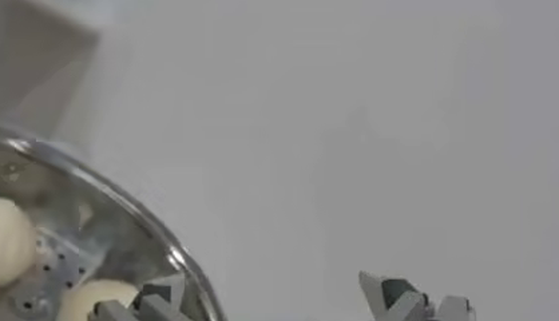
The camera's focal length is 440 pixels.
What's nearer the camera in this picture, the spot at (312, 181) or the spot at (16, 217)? the spot at (16, 217)
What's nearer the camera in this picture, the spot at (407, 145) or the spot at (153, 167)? the spot at (407, 145)
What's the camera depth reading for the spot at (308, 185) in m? 0.614 m
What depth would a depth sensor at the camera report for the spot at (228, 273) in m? 0.641 m
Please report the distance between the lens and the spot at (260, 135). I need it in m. 0.672 m
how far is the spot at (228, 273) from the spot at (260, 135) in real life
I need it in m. 0.211 m
